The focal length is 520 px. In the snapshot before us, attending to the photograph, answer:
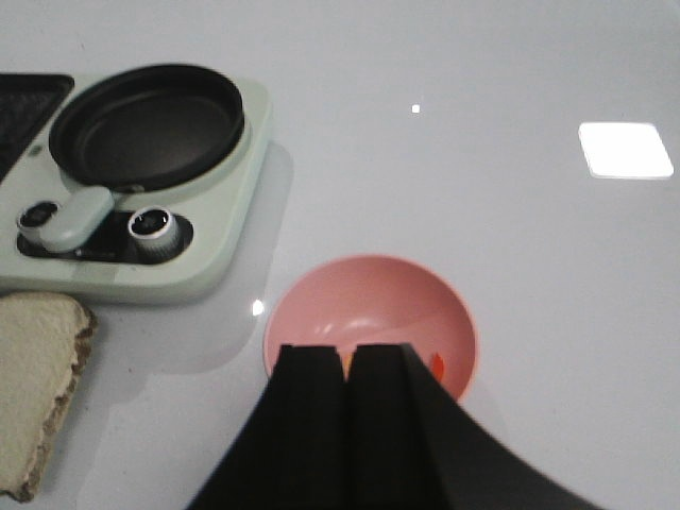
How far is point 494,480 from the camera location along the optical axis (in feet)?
0.241

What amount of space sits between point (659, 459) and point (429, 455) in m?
0.330

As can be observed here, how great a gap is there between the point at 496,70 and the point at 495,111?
0.076m

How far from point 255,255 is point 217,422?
14.4cm

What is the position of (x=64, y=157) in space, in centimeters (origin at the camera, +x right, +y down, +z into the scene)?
(-22.5, -7.0, 43.6)

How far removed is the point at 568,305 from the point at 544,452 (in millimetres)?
117

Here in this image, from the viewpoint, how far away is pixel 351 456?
82 mm

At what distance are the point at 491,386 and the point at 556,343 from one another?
6.1 centimetres

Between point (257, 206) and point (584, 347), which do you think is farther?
point (257, 206)

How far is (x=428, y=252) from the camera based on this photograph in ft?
1.455

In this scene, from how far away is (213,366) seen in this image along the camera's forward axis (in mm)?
388

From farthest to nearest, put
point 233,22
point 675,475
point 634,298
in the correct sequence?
point 233,22, point 634,298, point 675,475

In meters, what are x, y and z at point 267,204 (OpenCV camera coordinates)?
(-0.065, -0.036, 0.489)

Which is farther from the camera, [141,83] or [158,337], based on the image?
[141,83]

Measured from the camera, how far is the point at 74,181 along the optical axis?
0.435 m

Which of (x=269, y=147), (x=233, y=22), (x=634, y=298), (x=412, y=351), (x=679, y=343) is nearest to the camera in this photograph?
(x=412, y=351)

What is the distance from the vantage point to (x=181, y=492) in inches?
13.15

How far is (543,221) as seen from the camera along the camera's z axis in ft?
1.501

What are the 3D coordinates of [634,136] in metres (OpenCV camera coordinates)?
(0.292, -0.104, 0.518)

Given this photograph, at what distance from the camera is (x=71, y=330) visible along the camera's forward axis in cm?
36.5

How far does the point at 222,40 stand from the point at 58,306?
0.438 meters

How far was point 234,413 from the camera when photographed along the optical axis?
1.195 ft

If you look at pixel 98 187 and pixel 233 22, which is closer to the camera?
pixel 98 187
